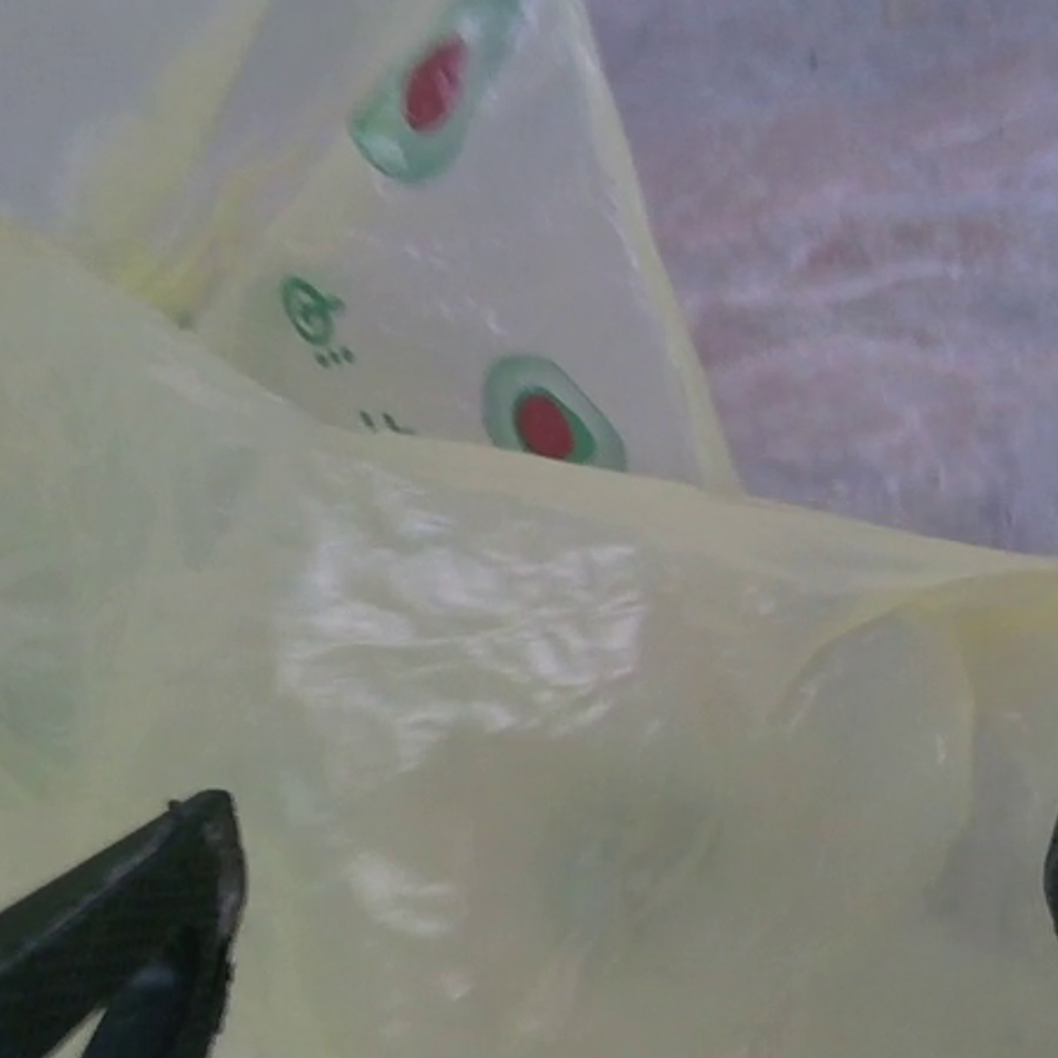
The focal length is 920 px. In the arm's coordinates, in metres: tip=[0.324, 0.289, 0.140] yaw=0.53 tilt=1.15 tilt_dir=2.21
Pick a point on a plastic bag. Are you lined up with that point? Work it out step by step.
Plastic bag: at (603, 795)
Going straight down, the gripper lands at: (789, 1043)
Offset right in the picture ≈ -0.034 m
Offset up in the picture ≈ 0.047 m
Picture right, in the arm's axes = (cos(yaw), sin(yaw)) = (cos(0.53), sin(0.53)) = (0.863, 0.506)
Picture up, in the arm's axes = (-sin(yaw), cos(yaw)) = (-0.506, 0.863)
Move = offset right × picture right + offset up × picture up = -0.034 × (0.863, 0.506) + 0.047 × (-0.506, 0.863) = (-0.053, 0.023) m
New position = tip + move = (0.324, 0.289) + (-0.053, 0.023) = (0.271, 0.312) m
Length of the move = √((-0.053)² + 0.023²) = 0.058 m
Lined up (within 0.02 m)? 0.058 ≥ 0.02, so no
